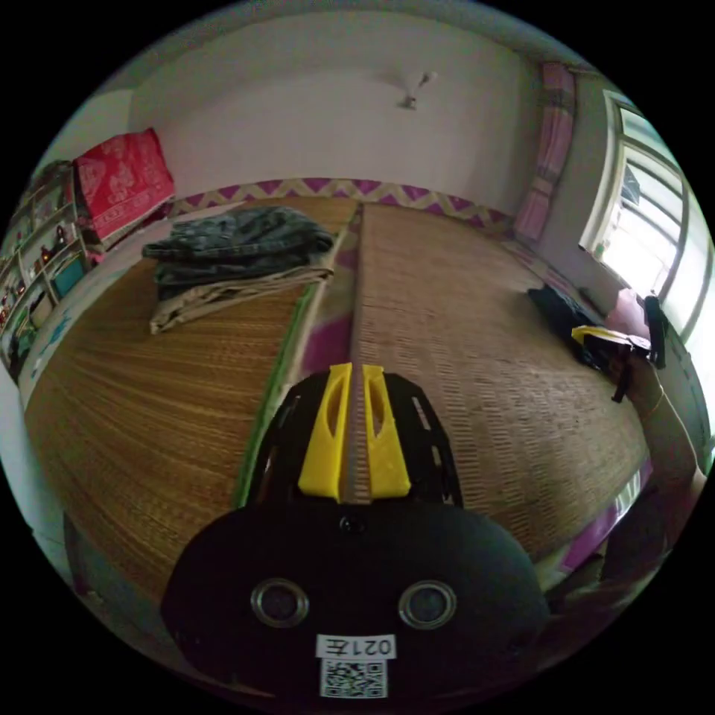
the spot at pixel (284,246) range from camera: 0.358 m
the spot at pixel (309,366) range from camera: 0.332 m
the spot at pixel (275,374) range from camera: 0.293 m
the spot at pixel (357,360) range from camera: 0.337 m
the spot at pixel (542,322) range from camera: 0.517 m
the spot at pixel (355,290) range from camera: 0.477 m
